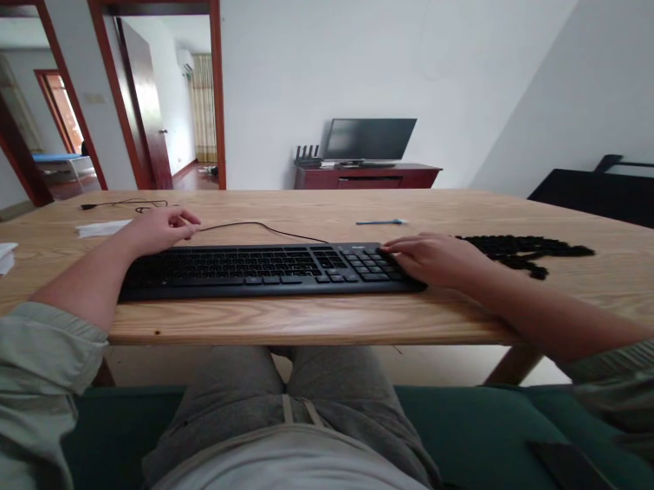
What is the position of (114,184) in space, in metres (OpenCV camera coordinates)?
(-2.110, -0.842, 2.250)

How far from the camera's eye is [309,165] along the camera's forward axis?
2.463 m

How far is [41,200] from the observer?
2.189 m

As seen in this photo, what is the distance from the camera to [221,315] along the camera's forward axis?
0.282 m

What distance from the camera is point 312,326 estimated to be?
0.981ft

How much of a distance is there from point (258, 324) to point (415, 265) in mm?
226

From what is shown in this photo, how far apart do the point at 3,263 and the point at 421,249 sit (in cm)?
61.3

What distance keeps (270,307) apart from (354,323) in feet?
0.314

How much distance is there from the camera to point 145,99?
2.194m

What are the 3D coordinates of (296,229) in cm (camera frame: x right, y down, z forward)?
(-6.7, -4.1, 56.4)

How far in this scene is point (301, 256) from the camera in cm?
42.2

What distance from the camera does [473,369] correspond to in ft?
3.744

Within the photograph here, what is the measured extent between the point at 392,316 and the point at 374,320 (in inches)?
0.96

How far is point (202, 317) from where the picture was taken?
273mm

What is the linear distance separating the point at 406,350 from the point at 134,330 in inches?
46.24

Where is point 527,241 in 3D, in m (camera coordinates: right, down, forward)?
(0.338, -0.003, 0.632)

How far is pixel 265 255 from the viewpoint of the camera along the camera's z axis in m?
0.405
